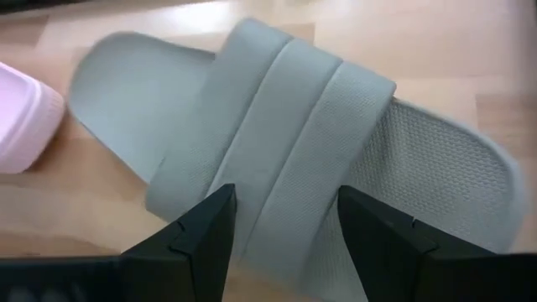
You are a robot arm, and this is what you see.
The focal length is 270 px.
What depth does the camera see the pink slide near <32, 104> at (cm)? 19
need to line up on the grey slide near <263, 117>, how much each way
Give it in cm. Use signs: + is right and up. -1, 3
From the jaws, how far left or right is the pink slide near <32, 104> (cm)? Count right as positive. -18
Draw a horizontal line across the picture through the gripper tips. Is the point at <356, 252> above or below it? below
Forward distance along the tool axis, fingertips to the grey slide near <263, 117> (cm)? 1
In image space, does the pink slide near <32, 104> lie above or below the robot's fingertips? above
